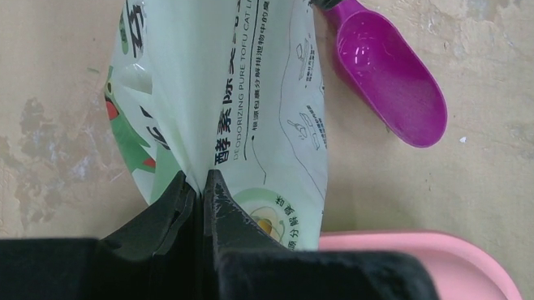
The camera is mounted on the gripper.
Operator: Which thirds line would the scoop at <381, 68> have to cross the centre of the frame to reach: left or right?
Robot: Left
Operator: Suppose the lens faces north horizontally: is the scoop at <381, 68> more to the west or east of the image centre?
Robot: East
